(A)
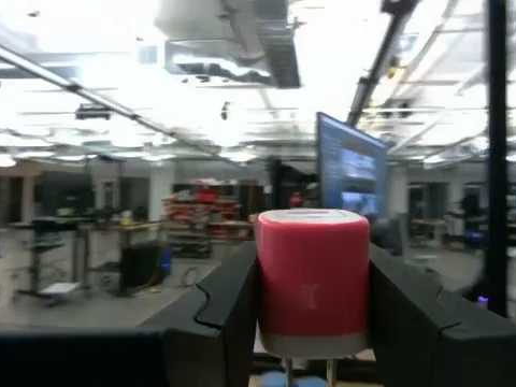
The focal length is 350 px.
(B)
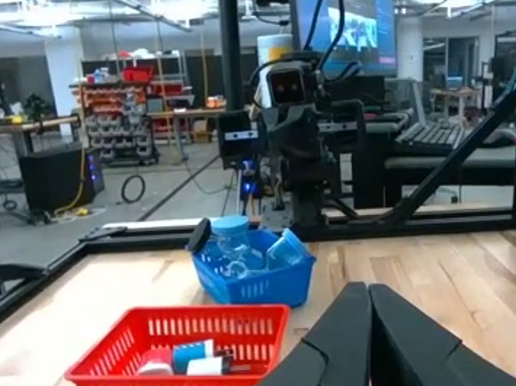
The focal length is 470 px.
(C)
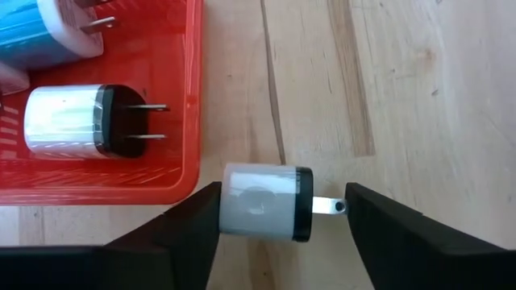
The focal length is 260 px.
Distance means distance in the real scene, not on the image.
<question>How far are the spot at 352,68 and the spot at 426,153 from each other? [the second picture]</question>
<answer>~295 mm</answer>
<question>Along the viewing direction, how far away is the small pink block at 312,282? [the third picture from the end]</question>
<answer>~85 mm</answer>
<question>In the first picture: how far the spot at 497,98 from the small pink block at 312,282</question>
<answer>~747 mm</answer>
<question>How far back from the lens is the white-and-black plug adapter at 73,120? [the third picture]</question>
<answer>~101 mm</answer>
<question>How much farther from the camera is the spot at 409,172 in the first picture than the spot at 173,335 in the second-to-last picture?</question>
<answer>3862 mm</answer>
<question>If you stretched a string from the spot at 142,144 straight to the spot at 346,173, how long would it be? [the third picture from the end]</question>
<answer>~4197 mm</answer>
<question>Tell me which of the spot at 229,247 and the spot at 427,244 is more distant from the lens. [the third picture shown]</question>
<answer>the spot at 229,247</answer>
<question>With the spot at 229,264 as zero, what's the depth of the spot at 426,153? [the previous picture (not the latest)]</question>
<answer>~468 mm</answer>
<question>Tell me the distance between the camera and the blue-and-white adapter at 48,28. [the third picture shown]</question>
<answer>~107 mm</answer>
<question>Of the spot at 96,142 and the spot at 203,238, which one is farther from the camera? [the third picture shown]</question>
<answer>the spot at 96,142</answer>
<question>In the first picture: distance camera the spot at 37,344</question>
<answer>~36 mm</answer>
